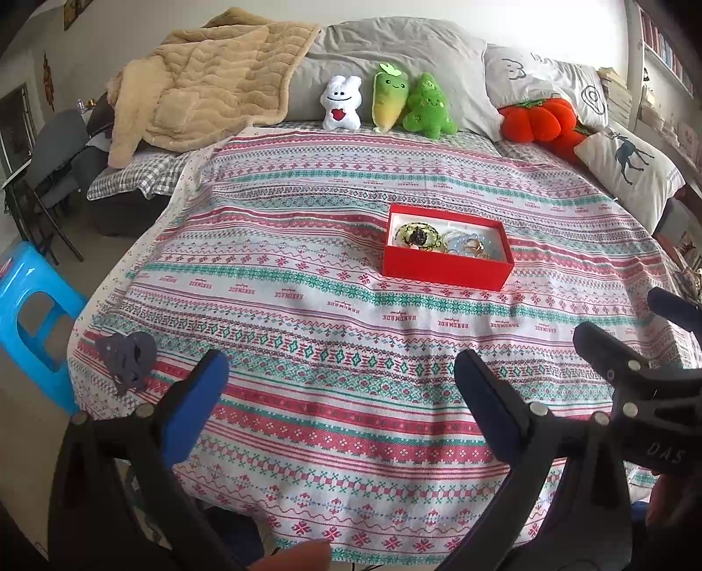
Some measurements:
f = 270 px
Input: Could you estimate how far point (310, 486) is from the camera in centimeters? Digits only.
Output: 18.6
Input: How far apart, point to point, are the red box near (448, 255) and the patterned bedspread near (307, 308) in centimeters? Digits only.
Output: 18.4
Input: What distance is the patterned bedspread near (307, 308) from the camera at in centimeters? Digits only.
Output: 32.2
